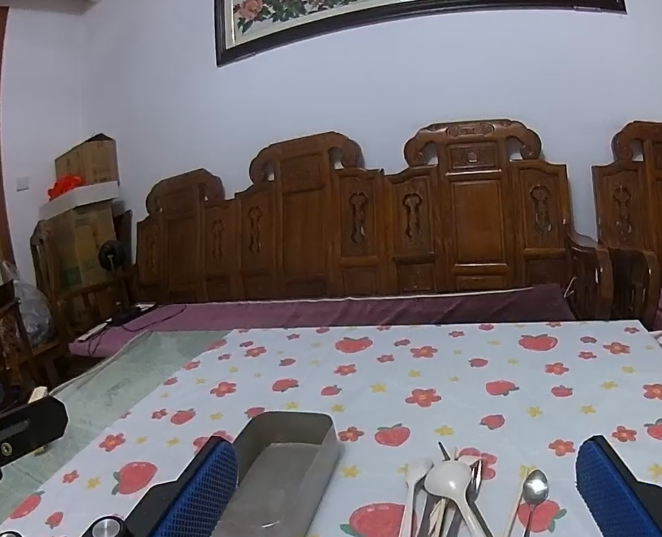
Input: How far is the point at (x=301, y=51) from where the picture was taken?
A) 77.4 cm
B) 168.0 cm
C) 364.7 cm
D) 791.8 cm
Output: B
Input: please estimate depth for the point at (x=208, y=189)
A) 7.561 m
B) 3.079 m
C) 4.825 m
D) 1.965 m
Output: D
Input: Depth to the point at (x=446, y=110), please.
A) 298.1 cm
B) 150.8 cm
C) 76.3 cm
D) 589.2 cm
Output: B
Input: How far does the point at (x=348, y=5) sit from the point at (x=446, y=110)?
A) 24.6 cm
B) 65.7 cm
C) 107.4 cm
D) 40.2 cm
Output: B
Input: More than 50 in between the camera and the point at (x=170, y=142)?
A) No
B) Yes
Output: B
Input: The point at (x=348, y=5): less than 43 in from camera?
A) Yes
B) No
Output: B
